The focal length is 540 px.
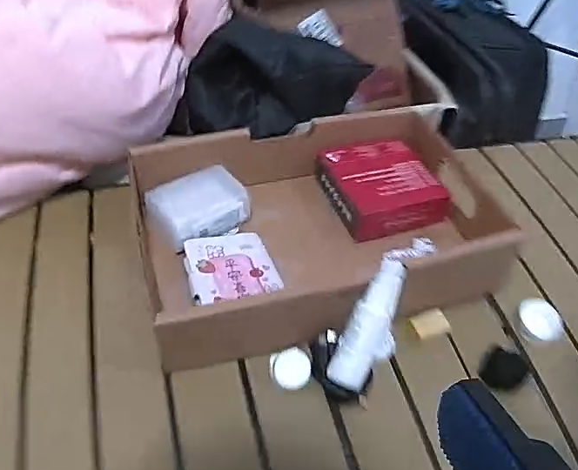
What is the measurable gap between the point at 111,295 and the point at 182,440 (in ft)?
0.50

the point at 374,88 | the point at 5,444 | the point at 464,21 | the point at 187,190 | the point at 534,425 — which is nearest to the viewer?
the point at 5,444

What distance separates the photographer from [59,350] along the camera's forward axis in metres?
0.40

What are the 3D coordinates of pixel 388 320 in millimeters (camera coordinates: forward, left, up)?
(378, -72, -61)

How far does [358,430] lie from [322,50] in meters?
0.39

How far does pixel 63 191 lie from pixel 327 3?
41.8 centimetres

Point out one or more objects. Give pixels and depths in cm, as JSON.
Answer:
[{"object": "white packet", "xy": [196, 203], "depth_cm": 47.4}, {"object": "red box", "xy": [380, 188], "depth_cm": 50.1}, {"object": "white bottle", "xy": [366, 325], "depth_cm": 37.1}, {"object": "open cardboard tray", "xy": [257, 335], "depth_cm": 38.7}, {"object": "yellow block", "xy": [428, 325], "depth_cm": 42.8}, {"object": "pink packet", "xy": [231, 269], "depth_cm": 44.4}]

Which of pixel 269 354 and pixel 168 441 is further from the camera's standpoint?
pixel 269 354

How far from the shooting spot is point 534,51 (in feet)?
2.68

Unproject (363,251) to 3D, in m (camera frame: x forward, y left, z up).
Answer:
(0.493, -0.069, -0.015)

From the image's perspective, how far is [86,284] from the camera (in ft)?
1.48

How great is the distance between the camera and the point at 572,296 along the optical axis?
466 millimetres

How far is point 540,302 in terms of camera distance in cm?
43.9

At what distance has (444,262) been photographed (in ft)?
1.33

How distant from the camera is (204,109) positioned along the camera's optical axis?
1.882 ft

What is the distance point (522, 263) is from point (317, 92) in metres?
0.28

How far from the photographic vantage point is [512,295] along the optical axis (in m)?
0.47

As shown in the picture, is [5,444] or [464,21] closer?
[5,444]
